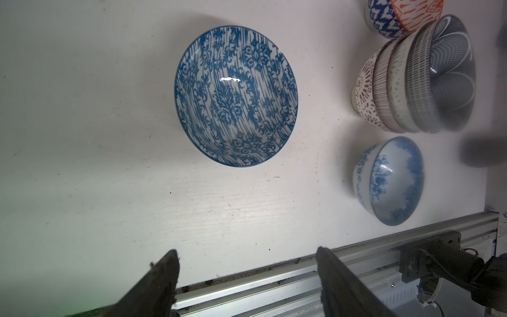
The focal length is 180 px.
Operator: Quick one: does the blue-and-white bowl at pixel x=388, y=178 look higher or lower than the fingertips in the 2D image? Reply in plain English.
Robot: In the 2D image, the blue-and-white bowl at pixel x=388, y=178 appears higher than the fingertips.
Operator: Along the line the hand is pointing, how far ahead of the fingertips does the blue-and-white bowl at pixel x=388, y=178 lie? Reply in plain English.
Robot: Approximately 7.4 inches.
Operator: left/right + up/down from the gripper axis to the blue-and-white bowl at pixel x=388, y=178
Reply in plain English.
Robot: Move 9.1 inches to the right and 3.1 inches down.
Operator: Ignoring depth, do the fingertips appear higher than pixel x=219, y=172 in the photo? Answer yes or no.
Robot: No.
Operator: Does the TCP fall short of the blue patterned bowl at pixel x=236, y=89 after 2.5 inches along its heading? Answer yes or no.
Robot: Yes.
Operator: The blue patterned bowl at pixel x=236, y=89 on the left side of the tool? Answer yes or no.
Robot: Yes.
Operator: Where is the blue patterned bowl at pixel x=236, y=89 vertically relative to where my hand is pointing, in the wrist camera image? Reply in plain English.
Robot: Offset is 2.4 inches up.
